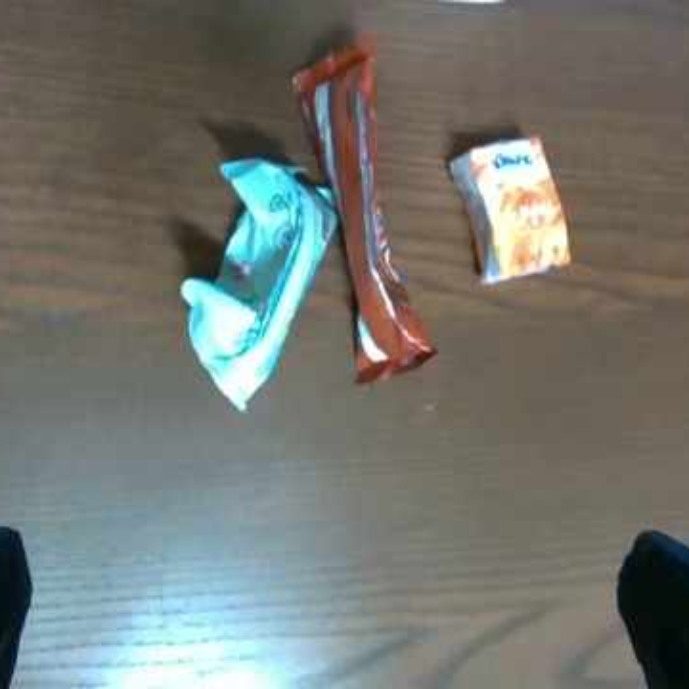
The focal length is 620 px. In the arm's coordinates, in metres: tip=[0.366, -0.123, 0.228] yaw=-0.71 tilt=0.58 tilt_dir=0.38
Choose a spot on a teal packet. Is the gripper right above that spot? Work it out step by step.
Teal packet: pixel (245, 305)
Going straight down, the gripper lands at: (184, 432)
Error right in the image: about 0.022 m
Error up in the image: about 0.061 m
Image right, in the arm's axes = (cos(yaw), sin(yaw)) = (cos(-0.71), sin(-0.71)) = (0.758, -0.652)
Image up, in the arm's axes = (-sin(yaw), cos(yaw)) = (0.652, 0.758)
Move = error right * image right + error up * image up = 0.022 * (0.758, -0.652) + 0.061 * (0.652, 0.758) = (0.056, 0.032) m
New position = tip + move = (0.366, -0.123) + (0.056, 0.032) = (0.422, -0.091) m
Length of the move = sqrt(0.056^2 + 0.032^2) = 0.064 m
Lined up (within 0.02 m)? 0.064 >= 0.02, so no
